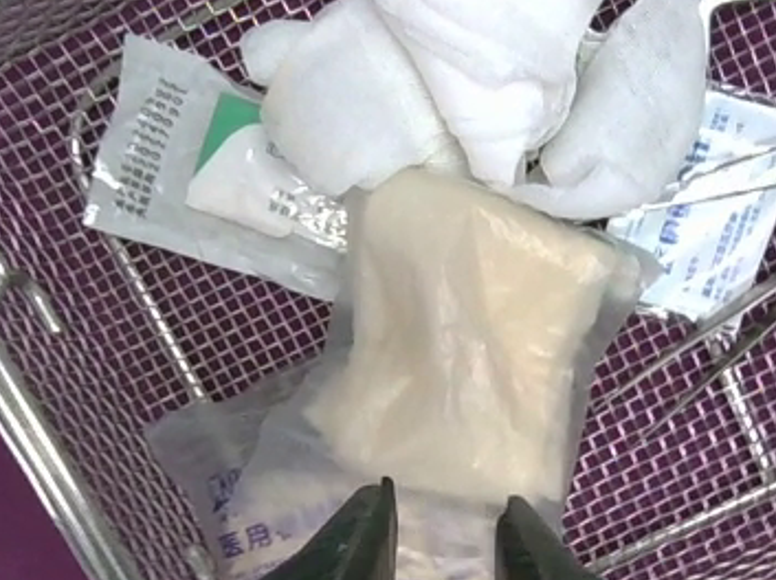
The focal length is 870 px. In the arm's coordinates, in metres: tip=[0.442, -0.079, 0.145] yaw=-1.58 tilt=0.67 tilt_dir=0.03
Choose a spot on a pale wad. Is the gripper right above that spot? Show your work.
Pale wad: at (469, 339)
Where the gripper would land: (458, 394)
Error right in the picture ≈ 0.003 m
Error up in the picture ≈ 0.016 m
Picture right, in the arm's axes = (cos(yaw), sin(yaw)) = (cos(-1.58), sin(-1.58)) = (-0.009, -1.000)
Picture up, in the arm's axes = (-sin(yaw), cos(yaw)) = (1.000, -0.009)
Move = error right × picture right + error up × picture up = 0.003 × (-0.009, -1.000) + 0.016 × (1.000, -0.009) = (0.016, -0.003) m
Target = tip + move = (0.442, -0.079) + (0.016, -0.003) = (0.458, -0.082) m
Length of the move = √(0.016² + (-0.003)²) = 0.016 m
Lined up (within 0.02 m)? 0.016 < 0.02, so yes
